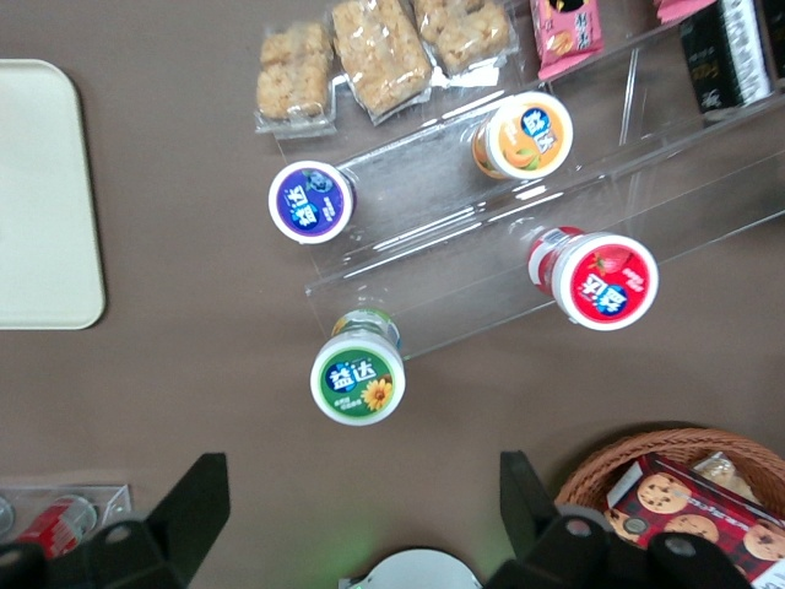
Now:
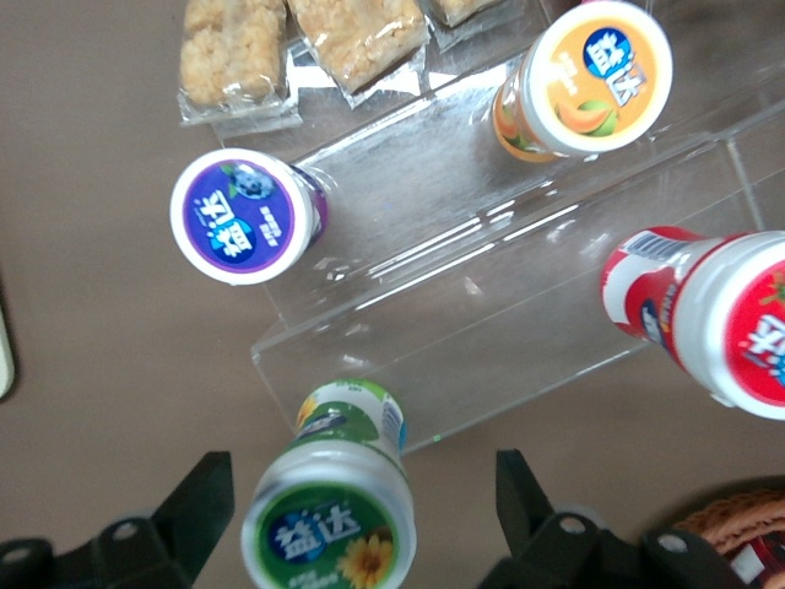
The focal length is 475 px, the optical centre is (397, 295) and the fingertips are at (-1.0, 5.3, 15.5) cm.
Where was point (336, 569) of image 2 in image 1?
[361, 397]
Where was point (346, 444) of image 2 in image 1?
[369, 332]
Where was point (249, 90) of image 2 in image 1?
[305, 111]
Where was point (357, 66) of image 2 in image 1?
[382, 100]
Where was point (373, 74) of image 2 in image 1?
[393, 105]
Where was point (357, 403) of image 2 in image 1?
[372, 321]
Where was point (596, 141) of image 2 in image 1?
[526, 173]
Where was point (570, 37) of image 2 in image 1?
[514, 111]
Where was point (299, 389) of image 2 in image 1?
[334, 313]
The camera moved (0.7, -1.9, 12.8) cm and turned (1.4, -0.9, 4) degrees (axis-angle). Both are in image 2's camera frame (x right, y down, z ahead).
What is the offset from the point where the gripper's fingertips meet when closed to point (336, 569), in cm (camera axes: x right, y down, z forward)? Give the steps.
Same point in image 1: (361, 397)
Lens distortion: small
Corrected for the turn = (361, 397) rotated by (-1.4, 0.9, -4) degrees = (376, 411)
Disparity in y = 411 - 569 = -158 px
Pixels from centre = 411 - 295 = 116 px
Depth = (focal length * move down - pixels from centre * move ahead) / disparity = (475 * (-1.9) - 116 * 12.8) / (-158) = (-902.5 - 1484.8) / (-158) = -2387.3 / (-158) = 15.1 cm
Right of the camera = (x - centre x) * depth / focal length = (336 - 397) * 15.1 / 475 = -1.9 cm
Down from the camera = (y - centre y) * depth / focal length = (569 - 295) * 15.1 / 475 = 8.7 cm
Offset = (right, down, depth) - fingertips = (-1.9, 8.7, 15.1) - (-1.0, 5.3, 15.5) = (-0.9, 3.4, -0.4) cm
Between the fingers? no
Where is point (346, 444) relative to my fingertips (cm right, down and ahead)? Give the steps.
Same point in image 1: (369, 332)
Lens distortion: small
Corrected for the turn = (369, 332) rotated by (-1.4, 0.9, -4) degrees = (379, 345)
Disparity in y = 345 - 444 = -99 px
Pixels from centre = 345 - 295 = 50 px
Depth = (focal length * move down - pixels from centre * move ahead) / disparity = (475 * (-1.9) - 50 * 12.8) / (-99) = (-902.5 - 640) / (-99) = -1542.5 / (-99) = 15.6 cm
Right of the camera = (x - centre x) * depth / focal length = (346 - 397) * 15.6 / 475 = -1.7 cm
Down from the camera = (y - centre y) * depth / focal length = (444 - 295) * 15.6 / 475 = 4.9 cm
Offset = (right, down, depth) - fingertips = (-1.7, 4.9, 15.6) - (-1.0, 5.3, 15.5) = (-0.7, -0.4, 0.1) cm
Between the fingers? yes
